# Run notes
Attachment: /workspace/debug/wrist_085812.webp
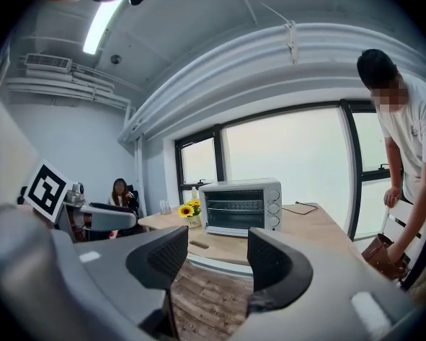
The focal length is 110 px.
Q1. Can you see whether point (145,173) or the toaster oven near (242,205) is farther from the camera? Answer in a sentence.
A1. Between point (145,173) and the toaster oven near (242,205), the one lying at greater depth is point (145,173).

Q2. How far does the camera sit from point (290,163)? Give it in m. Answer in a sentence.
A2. The estimated depth of point (290,163) from the camera is 1.08 metres.

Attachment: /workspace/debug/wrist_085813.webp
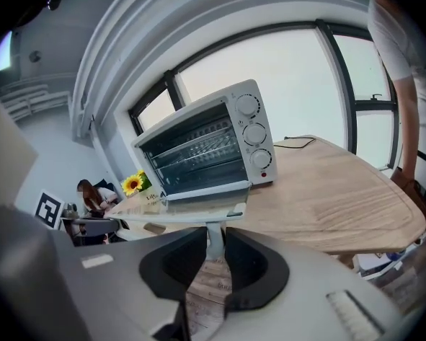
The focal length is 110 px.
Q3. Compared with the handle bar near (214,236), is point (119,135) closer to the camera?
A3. no

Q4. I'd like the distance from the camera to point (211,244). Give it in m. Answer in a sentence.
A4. From the lens, point (211,244) is about 0.10 metres away.

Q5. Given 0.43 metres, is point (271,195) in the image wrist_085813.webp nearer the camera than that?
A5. yes

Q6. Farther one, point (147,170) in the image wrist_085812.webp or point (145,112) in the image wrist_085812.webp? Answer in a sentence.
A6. Between point (147,170) in the image wrist_085812.webp and point (145,112) in the image wrist_085812.webp, the one lying at greater depth is point (147,170) in the image wrist_085812.webp.

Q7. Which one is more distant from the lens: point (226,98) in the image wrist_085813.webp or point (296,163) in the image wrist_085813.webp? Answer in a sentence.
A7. Comparing how far point (226,98) in the image wrist_085813.webp and point (296,163) in the image wrist_085813.webp are from the camera, the farther is point (296,163) in the image wrist_085813.webp.

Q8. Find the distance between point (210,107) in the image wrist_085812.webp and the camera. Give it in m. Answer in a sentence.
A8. The camera sees point (210,107) in the image wrist_085812.webp at a depth of 1.27 metres.

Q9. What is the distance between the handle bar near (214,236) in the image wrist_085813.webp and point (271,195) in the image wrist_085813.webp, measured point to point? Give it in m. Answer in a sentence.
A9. Going straight from the handle bar near (214,236) in the image wrist_085813.webp to point (271,195) in the image wrist_085813.webp covers 0.21 metres.

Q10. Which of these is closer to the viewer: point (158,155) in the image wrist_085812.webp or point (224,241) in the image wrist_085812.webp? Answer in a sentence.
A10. Measured from the camera, the closer of point (158,155) in the image wrist_085812.webp and point (224,241) in the image wrist_085812.webp is point (224,241) in the image wrist_085812.webp.

